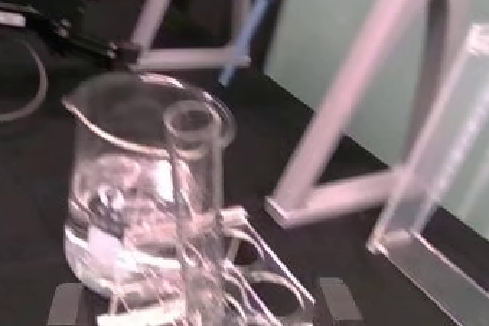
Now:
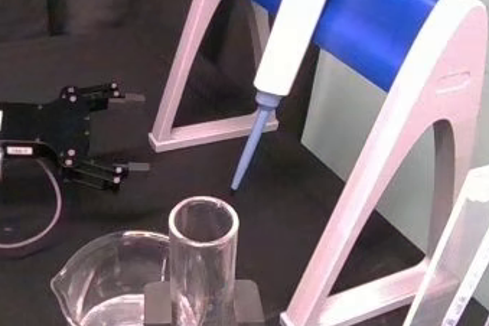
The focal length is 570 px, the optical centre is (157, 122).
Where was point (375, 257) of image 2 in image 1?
[350, 167]
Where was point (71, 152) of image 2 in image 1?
[66, 22]
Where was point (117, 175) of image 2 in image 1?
[112, 50]
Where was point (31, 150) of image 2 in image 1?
[22, 20]
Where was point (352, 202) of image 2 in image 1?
[353, 69]
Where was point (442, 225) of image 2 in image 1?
[423, 115]
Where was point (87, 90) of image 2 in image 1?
out of view
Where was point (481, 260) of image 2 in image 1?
[472, 121]
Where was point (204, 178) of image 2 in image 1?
hidden
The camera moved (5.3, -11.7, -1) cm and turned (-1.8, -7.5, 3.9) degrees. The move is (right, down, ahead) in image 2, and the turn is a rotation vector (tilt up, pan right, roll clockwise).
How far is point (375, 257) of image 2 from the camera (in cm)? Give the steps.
Match in image 1: (350, 167)
Lens distortion: small
Corrected for the turn = (350, 167) rotated by (1.8, 7.5, -3.9) degrees = (439, 134)
Shift in y = 134 - 257 = -123 px
Pixels from centre = 134 - 122 = 12 px
Depth = (focal length × move down - pixels from centre × move ahead) / shift = (570 × (-11.7) - 12 × (-1)) / (-123) = (-6669 - (-12)) / (-123) = -6657 / (-123) = 54.1 cm
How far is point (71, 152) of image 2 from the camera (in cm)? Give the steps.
Match in image 1: (66, 22)
Lens distortion: small
Corrected for the turn = (66, 22) rotated by (1.8, 7.5, -3.9) degrees = (134, 9)
Shift in y = 9 - 152 = -143 px
Pixels from centre = 9 - 122 = -113 px
Depth = (focal length × move down - pixels from centre × move ahead) / shift = (570 × (-11.7) - (-113) × (-1)) / (-143) = (-6669 - 113) / (-143) = -6782 / (-143) = 47.4 cm
